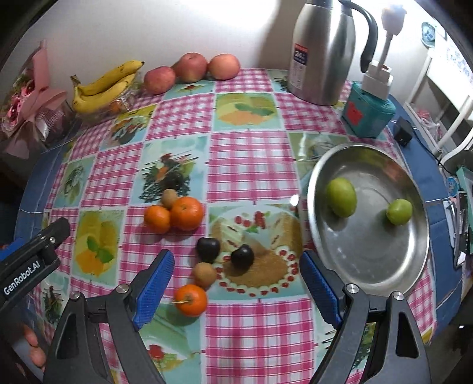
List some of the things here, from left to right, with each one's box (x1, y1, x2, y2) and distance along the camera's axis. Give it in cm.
- yellow banana: [77, 60, 144, 96], 28.1 cm
- clear plastic container: [77, 71, 142, 126], 31.5 cm
- red apple: [144, 66, 176, 95], 31.5 cm
- black round fruit: [161, 171, 185, 191], 22.8 cm
- red apple: [173, 53, 208, 83], 31.9 cm
- black round fruit: [196, 237, 220, 264], 18.9 cm
- red apple: [208, 53, 240, 80], 31.6 cm
- black round fruit: [231, 244, 255, 270], 18.5 cm
- metal oval tray: [308, 144, 430, 297], 19.2 cm
- teal box: [342, 82, 396, 138], 22.0 cm

